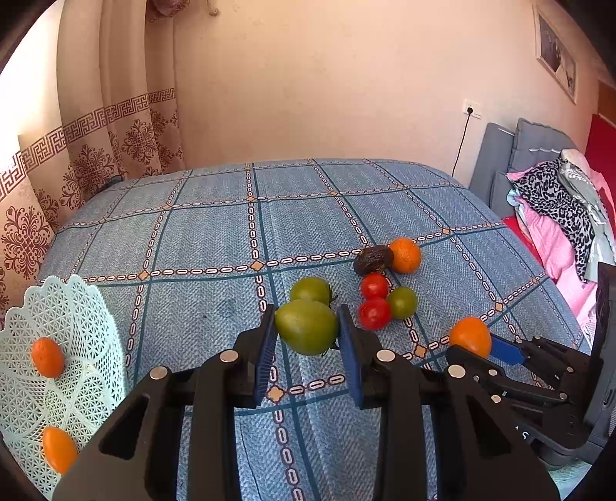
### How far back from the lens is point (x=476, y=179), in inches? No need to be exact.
47 in

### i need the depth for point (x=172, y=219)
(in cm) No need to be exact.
28 cm

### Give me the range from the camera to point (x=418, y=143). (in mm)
1048 mm

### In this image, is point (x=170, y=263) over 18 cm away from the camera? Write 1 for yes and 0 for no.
1

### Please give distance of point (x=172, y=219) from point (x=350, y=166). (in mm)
340 mm

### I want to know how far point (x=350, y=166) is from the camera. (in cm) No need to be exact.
45 cm

